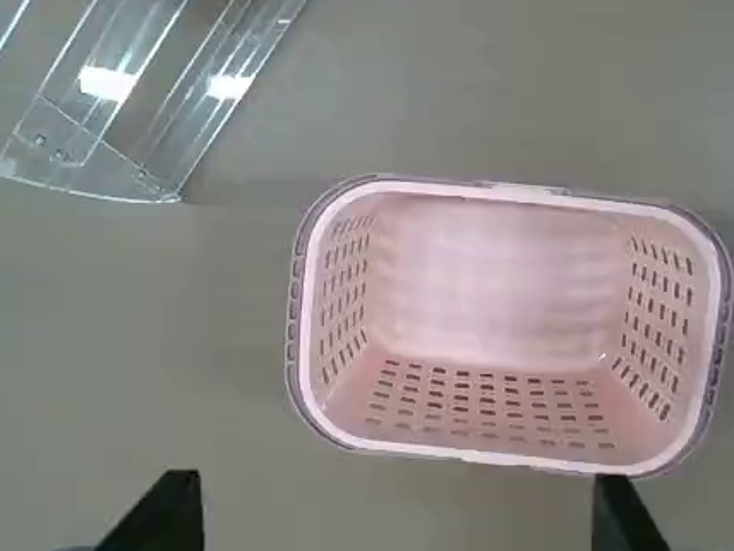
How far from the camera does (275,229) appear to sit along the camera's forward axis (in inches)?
25.27

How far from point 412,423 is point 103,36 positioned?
446mm

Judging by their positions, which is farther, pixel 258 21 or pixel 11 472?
pixel 11 472

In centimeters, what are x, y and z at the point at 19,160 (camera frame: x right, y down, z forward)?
(-27.7, -9.3, 56.1)

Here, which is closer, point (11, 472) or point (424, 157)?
point (424, 157)

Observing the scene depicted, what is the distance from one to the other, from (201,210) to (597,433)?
410 millimetres

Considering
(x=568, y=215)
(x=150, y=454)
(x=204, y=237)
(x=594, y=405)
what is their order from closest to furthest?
1. (x=594, y=405)
2. (x=568, y=215)
3. (x=204, y=237)
4. (x=150, y=454)

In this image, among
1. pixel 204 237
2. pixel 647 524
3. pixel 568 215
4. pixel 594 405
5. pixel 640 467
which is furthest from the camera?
pixel 204 237

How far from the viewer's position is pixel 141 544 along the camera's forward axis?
0.12 meters

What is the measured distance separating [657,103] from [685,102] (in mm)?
24

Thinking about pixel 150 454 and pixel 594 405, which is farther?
pixel 150 454

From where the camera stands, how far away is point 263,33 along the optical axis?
610 mm

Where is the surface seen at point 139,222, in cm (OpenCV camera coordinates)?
(-21.6, -5.1, 66.0)

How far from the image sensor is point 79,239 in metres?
0.67

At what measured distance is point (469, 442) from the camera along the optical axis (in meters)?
0.49

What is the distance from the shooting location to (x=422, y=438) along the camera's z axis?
0.49m

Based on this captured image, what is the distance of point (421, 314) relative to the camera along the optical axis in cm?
63.2

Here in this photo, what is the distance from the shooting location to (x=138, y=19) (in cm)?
62.2

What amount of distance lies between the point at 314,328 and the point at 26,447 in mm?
415

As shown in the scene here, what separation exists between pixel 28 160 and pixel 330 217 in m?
0.28

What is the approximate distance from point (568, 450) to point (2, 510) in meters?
0.60

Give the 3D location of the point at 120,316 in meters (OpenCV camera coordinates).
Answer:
(-0.239, 0.040, 0.680)

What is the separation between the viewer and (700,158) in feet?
1.88
